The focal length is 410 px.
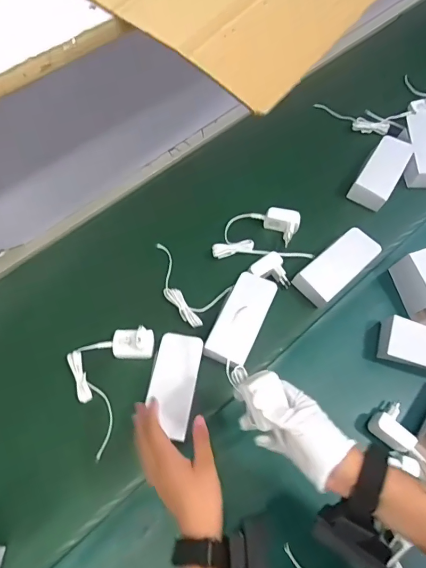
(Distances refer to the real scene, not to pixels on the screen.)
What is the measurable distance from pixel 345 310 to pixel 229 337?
0.661 feet

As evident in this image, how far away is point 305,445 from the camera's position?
409 mm

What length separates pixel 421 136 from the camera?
2.558ft

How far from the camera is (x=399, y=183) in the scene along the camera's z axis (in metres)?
0.766

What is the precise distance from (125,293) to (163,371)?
7.22 inches

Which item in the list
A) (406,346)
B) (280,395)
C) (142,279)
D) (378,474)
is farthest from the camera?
(142,279)

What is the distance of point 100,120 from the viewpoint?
0.775 m

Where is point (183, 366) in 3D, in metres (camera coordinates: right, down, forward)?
(-0.043, 0.118, 0.583)

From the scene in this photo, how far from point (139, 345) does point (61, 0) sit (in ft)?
1.411

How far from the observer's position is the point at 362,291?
680 mm

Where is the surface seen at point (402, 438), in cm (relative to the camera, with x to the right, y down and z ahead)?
(26.9, 21.9, 57.4)

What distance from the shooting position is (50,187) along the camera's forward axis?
77.0 cm

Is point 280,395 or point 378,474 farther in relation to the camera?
point 280,395

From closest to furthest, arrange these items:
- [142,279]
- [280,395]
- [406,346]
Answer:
[280,395] → [406,346] → [142,279]

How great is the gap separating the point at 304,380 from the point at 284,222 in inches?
10.51

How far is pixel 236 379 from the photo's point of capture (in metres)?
0.492

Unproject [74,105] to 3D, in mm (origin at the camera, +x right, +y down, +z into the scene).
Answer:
(-254, -327, 740)

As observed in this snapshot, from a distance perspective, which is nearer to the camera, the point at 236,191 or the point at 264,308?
the point at 264,308

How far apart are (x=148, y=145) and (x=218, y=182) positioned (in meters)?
0.174

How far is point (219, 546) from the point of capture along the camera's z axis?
38.7 centimetres

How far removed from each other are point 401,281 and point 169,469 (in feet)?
1.606

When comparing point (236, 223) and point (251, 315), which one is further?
point (236, 223)

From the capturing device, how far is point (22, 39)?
10.21 inches
